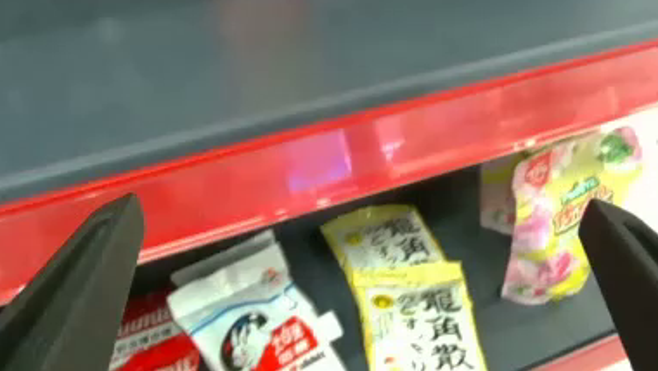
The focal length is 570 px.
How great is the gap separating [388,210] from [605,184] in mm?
271

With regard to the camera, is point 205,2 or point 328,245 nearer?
point 205,2

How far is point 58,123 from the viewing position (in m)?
0.262

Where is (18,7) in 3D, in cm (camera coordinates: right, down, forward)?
(-19.3, -10.9, 36.2)

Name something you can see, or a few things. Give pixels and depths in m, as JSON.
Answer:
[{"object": "shelf", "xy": [341, 146], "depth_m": 0.261}, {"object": "white packet", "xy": [264, 354], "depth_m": 0.588}, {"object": "yellow packet", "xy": [411, 319], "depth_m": 0.642}, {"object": "pink-green bag", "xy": [549, 215], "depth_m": 0.610}]

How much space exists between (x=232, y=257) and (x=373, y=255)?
0.175 m

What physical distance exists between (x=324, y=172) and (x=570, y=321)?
1.740 ft

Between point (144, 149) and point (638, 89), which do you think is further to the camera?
point (638, 89)

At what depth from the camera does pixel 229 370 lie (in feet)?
1.886

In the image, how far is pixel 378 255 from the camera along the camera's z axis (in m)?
0.716

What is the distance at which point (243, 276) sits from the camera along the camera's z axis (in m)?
0.649

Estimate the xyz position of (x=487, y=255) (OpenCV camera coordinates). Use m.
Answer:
(0.207, 0.093, 0.737)

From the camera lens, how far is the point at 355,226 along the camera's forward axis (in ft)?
2.485

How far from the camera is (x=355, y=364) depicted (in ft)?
2.027

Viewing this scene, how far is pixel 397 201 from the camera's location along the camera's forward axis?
0.798m

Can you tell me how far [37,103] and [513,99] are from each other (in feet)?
0.762

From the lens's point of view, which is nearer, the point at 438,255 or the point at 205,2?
the point at 205,2

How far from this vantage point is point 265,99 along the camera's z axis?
10.58 inches
